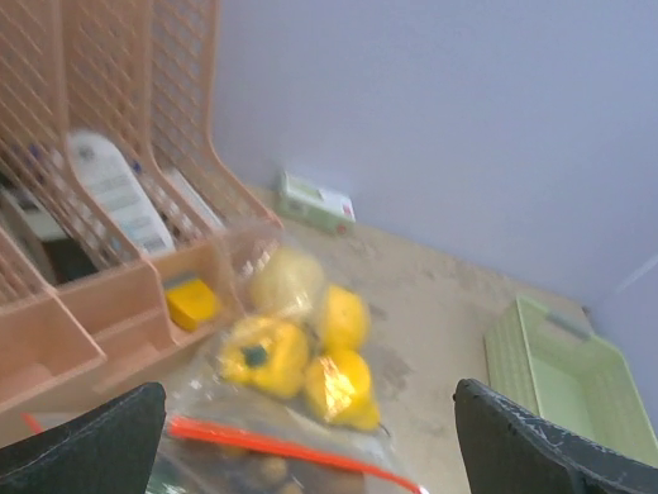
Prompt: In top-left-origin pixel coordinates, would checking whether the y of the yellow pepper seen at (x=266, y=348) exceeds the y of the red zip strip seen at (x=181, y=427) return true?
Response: No

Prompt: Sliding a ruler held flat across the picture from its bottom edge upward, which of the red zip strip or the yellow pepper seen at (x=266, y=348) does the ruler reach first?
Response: The red zip strip

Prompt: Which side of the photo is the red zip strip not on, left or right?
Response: Right

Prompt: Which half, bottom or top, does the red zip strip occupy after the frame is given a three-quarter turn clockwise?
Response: Bottom

